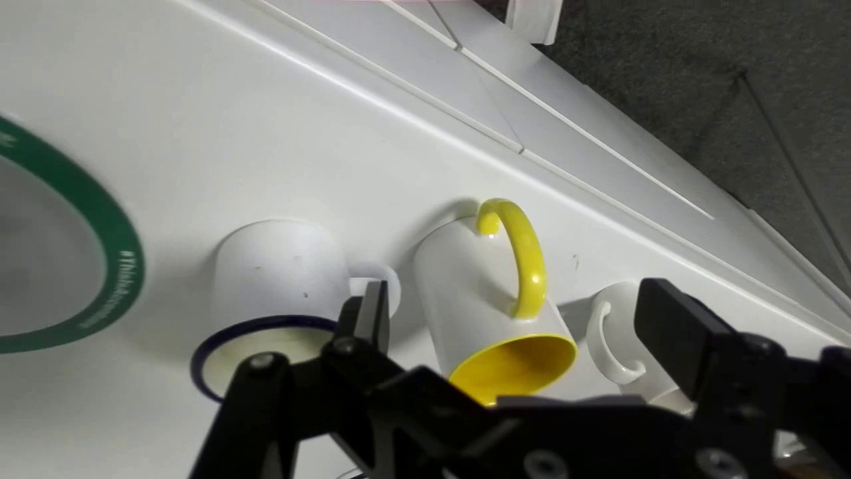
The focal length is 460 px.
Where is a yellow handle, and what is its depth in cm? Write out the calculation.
Position in the image: (497, 208)
Edge pixels: (493, 198), (538, 311)
Apparent size = √((538 − 493)² + (311 − 198)²) = 122 px
True size ≈ 7.1 cm
Distance = focal length × true size / apparent size = 460 × 7.1 / 122 = 26.8 cm
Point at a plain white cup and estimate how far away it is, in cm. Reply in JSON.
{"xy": [627, 364], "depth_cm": 34.9}
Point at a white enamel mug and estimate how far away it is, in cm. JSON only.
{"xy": [500, 334], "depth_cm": 24.5}
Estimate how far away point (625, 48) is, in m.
1.24
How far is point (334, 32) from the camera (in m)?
0.26
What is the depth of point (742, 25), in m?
1.27
